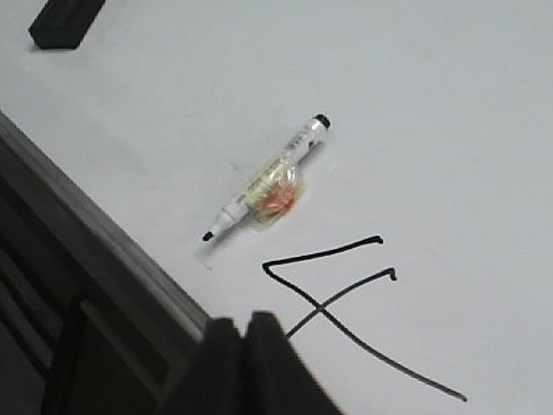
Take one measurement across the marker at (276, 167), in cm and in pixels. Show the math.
Real span ~ 13.3 cm
Edge pixels: (205, 241), (326, 118)
Span in pixels = sqrt((326 - 205)**2 + (241 - 118)**2) = 173 px
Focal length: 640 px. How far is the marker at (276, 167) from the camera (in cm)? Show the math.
Distance from the camera = focal length * real span / span in pixels = 640 * 13.3 / 173 = 49.2 cm
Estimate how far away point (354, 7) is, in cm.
57.4
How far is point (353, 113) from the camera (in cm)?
50.6
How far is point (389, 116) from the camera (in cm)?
49.3
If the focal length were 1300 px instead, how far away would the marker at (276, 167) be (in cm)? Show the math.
Distance from the camera = focal length * real span / span in pixels = 1300 * 13.3 / 173 = 99.9 cm
